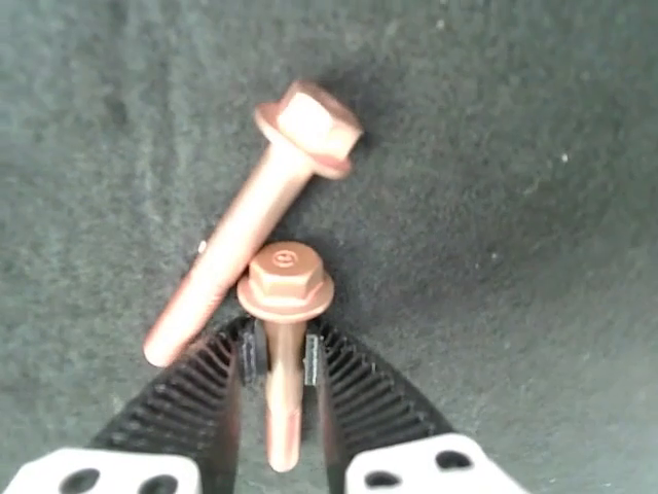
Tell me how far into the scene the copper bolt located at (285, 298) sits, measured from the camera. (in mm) 106 mm.
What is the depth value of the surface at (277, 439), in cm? 14.2 cm.
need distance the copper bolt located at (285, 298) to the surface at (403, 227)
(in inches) 1.5 in.
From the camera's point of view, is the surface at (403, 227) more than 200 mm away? No.
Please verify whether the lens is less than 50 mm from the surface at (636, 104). No.
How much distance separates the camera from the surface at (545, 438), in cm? 17.8 cm.
